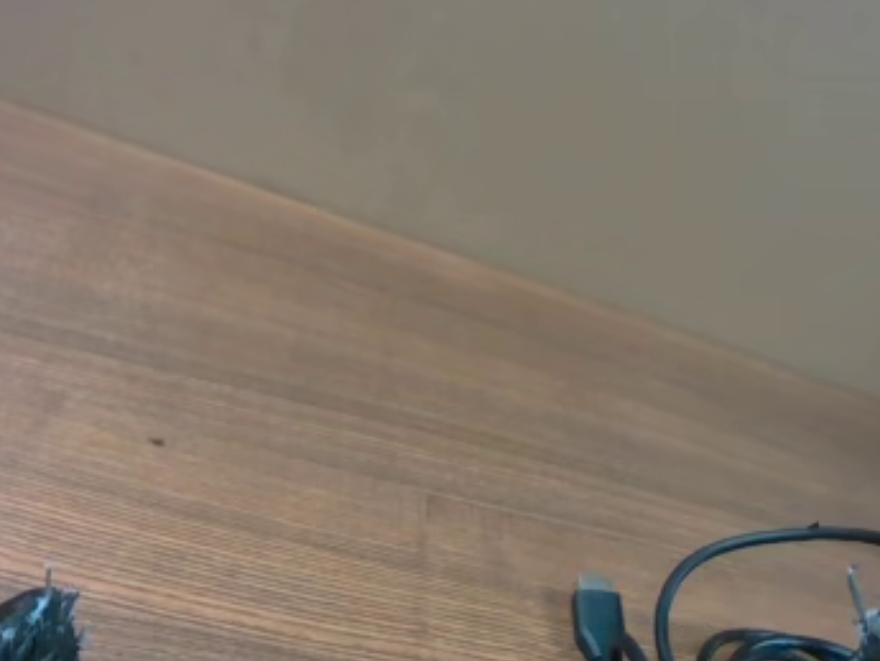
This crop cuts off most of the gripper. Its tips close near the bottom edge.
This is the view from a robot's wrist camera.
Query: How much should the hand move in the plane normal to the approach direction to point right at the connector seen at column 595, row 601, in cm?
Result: right 4.9 cm; down 17.7 cm
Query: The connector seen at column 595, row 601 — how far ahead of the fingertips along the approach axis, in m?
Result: 0.196 m
